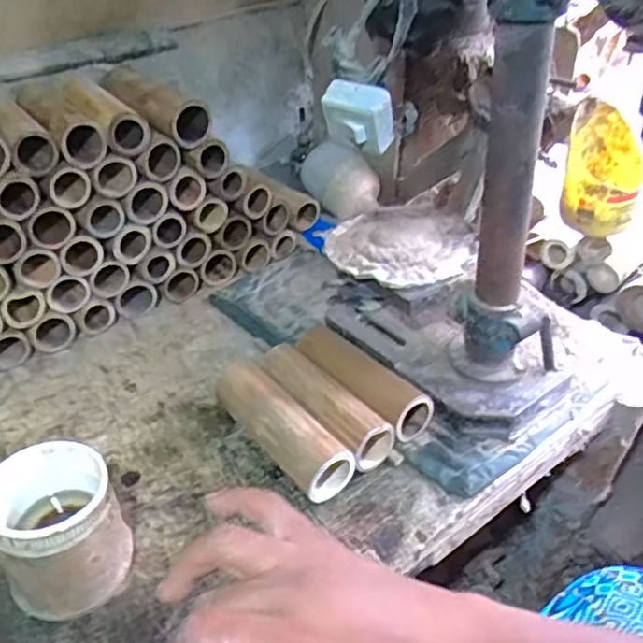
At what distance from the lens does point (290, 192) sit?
1.008 m

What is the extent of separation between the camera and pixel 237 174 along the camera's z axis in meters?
0.884

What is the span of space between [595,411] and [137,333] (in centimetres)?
58.3

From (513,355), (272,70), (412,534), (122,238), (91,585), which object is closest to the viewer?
(91,585)

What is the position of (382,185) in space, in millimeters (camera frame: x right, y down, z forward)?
(97, -217, 1034)

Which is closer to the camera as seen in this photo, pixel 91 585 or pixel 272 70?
pixel 91 585

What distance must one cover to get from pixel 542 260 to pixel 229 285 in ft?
1.504

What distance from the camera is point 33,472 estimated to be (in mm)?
556

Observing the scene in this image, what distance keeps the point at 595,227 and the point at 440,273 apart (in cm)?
23.4

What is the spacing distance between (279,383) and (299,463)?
0.371ft

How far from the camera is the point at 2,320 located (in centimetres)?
77.3

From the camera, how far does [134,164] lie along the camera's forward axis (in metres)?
0.782

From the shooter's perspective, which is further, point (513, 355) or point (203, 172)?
point (203, 172)

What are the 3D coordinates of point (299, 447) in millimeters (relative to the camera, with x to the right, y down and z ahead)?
(-22, 124, 641)

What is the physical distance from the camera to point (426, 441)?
27.70 inches

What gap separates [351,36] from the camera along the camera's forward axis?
485 millimetres

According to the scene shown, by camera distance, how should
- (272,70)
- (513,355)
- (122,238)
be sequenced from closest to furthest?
(513,355) < (122,238) < (272,70)

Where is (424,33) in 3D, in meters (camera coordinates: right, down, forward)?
(0.093, -0.260, 0.585)

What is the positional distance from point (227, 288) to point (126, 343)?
0.164m

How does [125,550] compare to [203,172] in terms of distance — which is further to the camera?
[203,172]

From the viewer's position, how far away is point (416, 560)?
60.1 cm

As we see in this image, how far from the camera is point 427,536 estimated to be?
2.005 ft

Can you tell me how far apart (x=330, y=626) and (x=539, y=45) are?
1.496 ft
